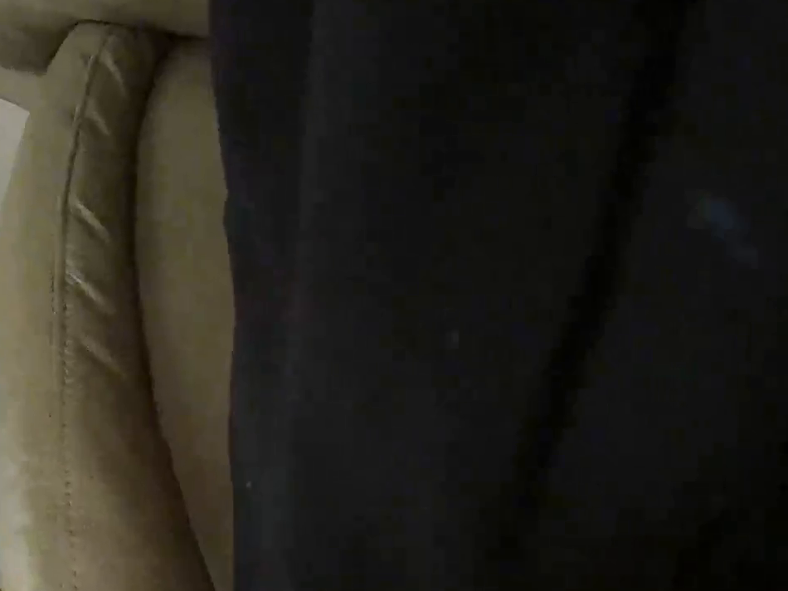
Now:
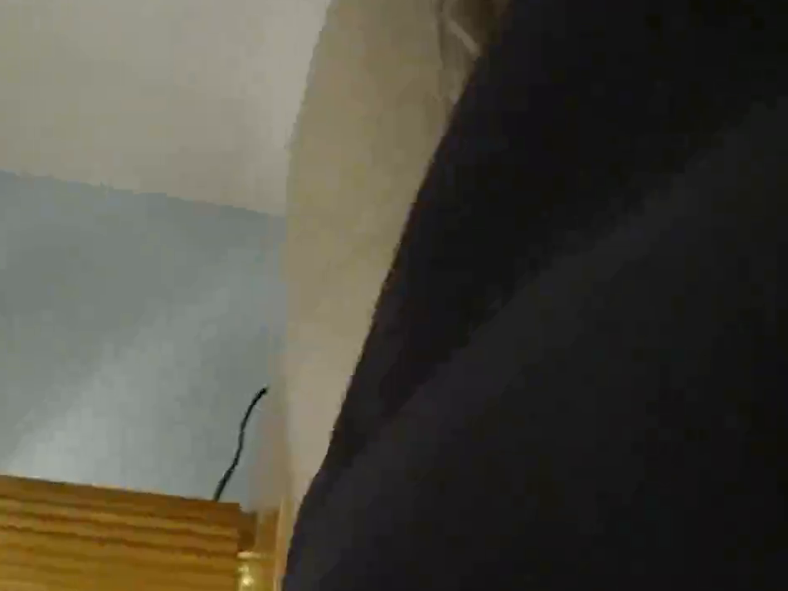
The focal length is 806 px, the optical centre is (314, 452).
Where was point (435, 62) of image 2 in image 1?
[59, 240]
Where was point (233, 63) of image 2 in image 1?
[2, 166]
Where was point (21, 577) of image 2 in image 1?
out of view
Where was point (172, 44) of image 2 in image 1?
out of view
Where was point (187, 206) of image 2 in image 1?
out of view
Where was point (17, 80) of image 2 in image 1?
out of view
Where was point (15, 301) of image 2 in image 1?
out of view
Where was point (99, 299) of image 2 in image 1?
out of view
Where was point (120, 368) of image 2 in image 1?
out of view
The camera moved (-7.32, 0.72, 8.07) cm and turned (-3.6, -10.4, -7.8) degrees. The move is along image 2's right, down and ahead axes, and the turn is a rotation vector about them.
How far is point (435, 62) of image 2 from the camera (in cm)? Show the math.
In image 1: (59, 240)
Lens distortion: too large to triangulate
Estimated depth ≈ 27.1 cm
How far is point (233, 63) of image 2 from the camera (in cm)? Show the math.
In image 1: (2, 166)
Lens distortion: too large to triangulate
Estimated depth ≈ 118.1 cm
